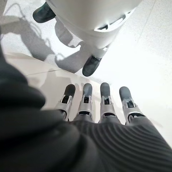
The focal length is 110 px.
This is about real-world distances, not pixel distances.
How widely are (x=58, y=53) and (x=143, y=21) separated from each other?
17.10 inches

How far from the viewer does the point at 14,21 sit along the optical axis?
0.518m

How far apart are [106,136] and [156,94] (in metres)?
0.629

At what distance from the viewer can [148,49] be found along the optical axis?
547 mm

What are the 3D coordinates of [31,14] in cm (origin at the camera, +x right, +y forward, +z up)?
(-24.5, 51.3, 32.7)

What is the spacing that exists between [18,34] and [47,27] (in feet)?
0.450

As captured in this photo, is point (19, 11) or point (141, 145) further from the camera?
point (19, 11)

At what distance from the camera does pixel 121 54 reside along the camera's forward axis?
55.5 cm

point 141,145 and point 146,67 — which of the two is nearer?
point 141,145

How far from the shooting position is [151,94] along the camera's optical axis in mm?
592

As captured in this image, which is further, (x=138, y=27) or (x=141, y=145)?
(x=138, y=27)

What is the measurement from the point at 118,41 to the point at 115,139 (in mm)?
553

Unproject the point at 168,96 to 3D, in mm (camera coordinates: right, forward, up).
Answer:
(429, 589, -54)

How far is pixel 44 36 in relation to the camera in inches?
20.87

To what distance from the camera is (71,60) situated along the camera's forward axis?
552 mm

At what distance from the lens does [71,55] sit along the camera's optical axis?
547 mm

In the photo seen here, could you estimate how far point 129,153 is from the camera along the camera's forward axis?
6.3cm
